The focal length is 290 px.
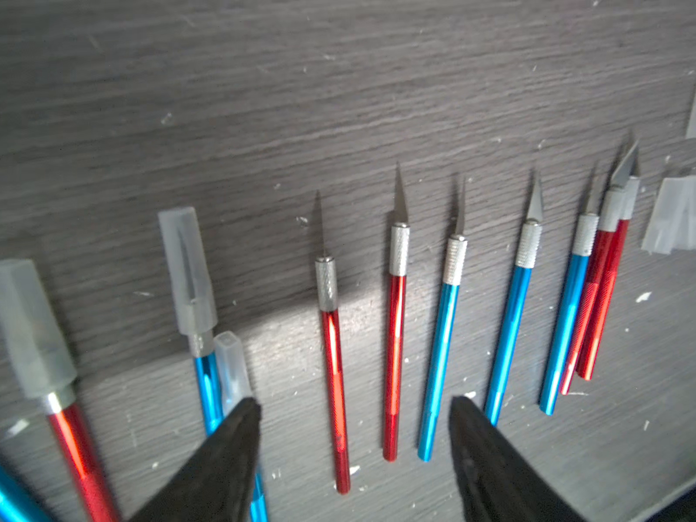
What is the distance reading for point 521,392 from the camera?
0.581 ft

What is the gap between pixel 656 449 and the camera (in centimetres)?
24.6

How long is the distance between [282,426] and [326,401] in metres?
0.02

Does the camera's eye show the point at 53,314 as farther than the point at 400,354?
No

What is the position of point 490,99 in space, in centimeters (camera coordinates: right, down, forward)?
(6.0, -6.4, 12.1)

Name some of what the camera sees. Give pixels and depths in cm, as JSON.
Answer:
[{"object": "knife", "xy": [206, 389], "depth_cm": 11.0}]

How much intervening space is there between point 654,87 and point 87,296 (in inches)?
10.50

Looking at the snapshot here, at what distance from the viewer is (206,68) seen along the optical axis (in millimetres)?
90

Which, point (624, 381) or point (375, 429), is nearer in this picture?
point (375, 429)

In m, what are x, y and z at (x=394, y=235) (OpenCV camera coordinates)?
(0.019, -0.010, 0.120)

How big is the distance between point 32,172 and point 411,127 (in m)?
0.12

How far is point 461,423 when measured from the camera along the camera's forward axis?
8.7cm

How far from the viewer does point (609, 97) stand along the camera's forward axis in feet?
0.46

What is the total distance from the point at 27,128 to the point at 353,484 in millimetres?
188

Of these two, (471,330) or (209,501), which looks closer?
(209,501)

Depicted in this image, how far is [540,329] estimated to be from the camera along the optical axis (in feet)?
0.55

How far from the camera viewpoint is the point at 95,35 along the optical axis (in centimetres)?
8.0

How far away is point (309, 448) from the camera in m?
0.14
